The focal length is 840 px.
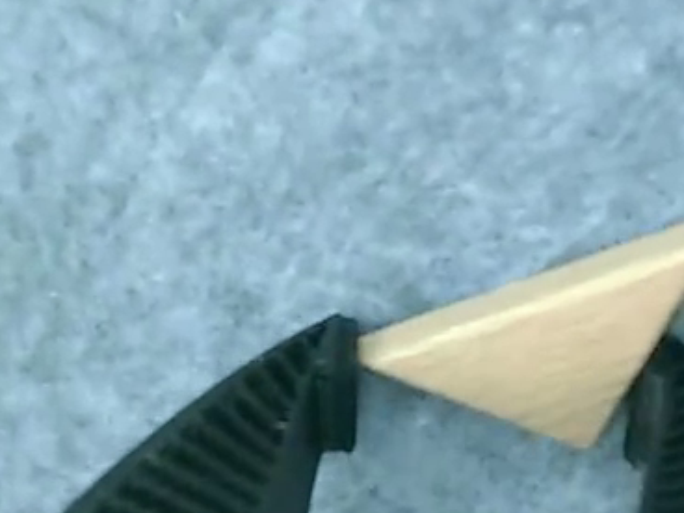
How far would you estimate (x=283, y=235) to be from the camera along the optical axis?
0.12 meters

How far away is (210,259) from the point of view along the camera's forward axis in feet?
0.39

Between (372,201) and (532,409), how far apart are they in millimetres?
35

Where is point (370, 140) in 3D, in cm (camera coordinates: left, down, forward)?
(-0.4, -1.5, 10.8)

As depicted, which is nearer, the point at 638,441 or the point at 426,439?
the point at 638,441

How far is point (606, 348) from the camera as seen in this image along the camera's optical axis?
10.5 cm

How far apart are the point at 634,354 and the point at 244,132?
0.190ft

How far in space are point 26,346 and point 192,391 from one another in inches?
0.99

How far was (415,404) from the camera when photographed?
12.4 centimetres

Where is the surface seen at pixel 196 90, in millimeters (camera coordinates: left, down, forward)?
(19, -22, 109)

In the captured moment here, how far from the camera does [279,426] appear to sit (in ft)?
0.33

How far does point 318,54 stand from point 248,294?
36 mm

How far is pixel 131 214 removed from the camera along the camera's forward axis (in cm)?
11.8

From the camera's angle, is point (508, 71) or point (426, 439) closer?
point (508, 71)

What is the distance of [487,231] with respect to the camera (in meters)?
0.11

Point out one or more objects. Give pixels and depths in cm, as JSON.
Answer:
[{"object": "tan triangle", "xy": [539, 335], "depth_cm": 10.6}]

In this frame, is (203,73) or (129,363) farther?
(129,363)

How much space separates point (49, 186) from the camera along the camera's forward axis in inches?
4.66
